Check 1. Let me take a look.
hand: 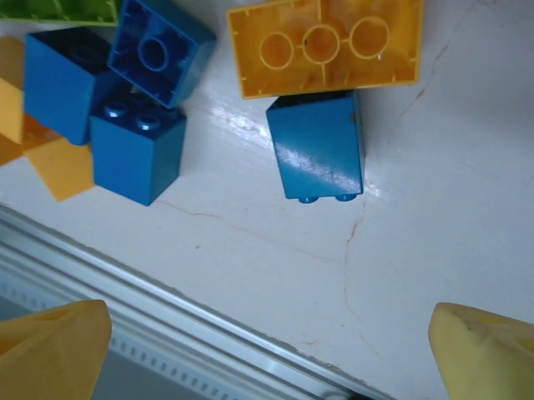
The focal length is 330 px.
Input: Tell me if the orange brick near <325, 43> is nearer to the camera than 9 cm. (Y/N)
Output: N
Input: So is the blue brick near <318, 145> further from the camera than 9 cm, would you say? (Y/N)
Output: Y
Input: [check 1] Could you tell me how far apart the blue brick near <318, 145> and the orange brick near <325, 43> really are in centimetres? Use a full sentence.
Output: distance from the blue brick near <318, 145> to the orange brick near <325, 43> is roughly 3.5 cm
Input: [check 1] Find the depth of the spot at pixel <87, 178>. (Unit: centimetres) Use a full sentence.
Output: The spot at pixel <87, 178> lies at roughly 18.2 cm from the camera.
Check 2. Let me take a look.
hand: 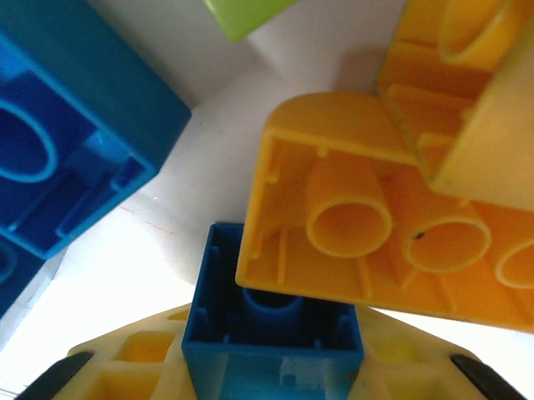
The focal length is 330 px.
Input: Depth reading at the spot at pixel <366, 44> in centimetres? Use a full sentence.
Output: From where the picture was taken, the spot at pixel <366, 44> is about 5.2 cm away.
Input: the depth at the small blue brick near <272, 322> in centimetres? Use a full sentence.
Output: The estimated depth of the small blue brick near <272, 322> from the camera is 6.7 cm.
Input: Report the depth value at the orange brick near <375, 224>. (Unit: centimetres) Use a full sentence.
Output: The depth of the orange brick near <375, 224> is 5.2 cm.
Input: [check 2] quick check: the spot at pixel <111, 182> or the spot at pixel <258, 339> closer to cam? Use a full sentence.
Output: Depth-wise, of the spot at pixel <111, 182> and the spot at pixel <258, 339>, the nearer is the spot at pixel <111, 182>.
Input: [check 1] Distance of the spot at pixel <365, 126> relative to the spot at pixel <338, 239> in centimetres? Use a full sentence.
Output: The distance from the spot at pixel <338, 239> to the spot at pixel <365, 126> is 6.5 cm.
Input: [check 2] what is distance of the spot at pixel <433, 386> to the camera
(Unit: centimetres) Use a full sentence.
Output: The camera sees the spot at pixel <433, 386> at a depth of 5.5 cm.
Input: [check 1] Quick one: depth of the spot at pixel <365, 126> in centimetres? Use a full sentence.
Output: The range from the camera to the spot at pixel <365, 126> is 14.4 cm.
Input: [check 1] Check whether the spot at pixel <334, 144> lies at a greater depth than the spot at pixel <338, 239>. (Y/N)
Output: N
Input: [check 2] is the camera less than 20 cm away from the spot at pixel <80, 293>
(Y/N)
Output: Y
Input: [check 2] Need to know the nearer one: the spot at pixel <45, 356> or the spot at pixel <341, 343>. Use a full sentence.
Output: In the comparison between the spot at pixel <45, 356> and the spot at pixel <341, 343>, the closer to the camera is the spot at pixel <341, 343>.
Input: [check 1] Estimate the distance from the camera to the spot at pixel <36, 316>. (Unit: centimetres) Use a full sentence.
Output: The distance between the camera and the spot at pixel <36, 316> comes out to 7.9 cm.
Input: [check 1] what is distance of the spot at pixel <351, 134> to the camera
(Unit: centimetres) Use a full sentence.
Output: The camera sees the spot at pixel <351, 134> at a depth of 11.6 cm.
